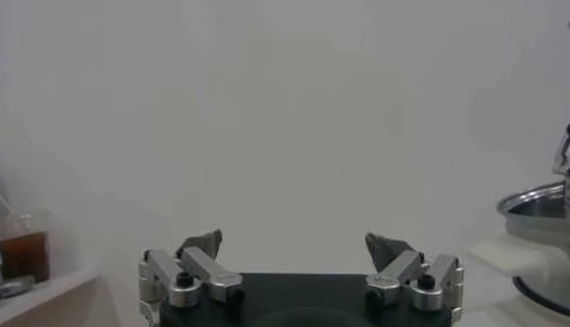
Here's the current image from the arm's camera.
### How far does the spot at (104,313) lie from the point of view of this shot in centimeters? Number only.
67.6

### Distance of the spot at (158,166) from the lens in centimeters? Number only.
65.3

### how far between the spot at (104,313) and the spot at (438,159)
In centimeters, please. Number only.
66.0

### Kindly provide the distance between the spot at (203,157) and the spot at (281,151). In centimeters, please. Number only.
13.8

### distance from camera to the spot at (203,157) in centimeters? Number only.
64.7

